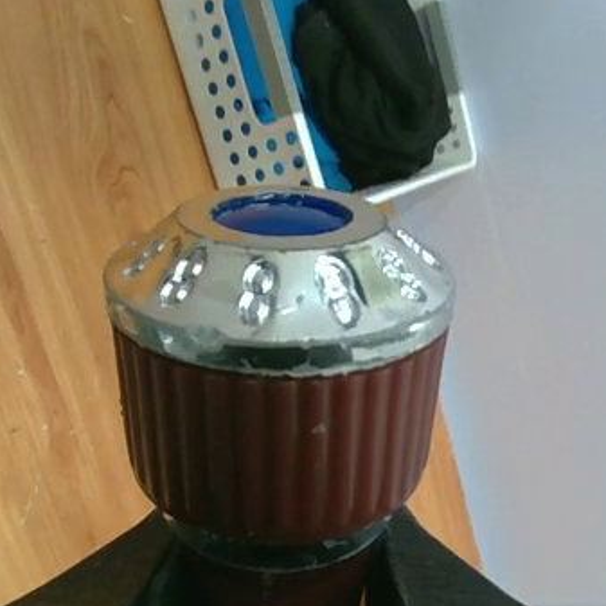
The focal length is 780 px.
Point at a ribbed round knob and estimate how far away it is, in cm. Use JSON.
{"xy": [279, 299], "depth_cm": 7.4}
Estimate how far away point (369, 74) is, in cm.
55.4
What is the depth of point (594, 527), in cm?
75.6
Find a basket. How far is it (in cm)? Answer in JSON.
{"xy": [263, 150], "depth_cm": 47.9}
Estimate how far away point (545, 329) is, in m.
0.72
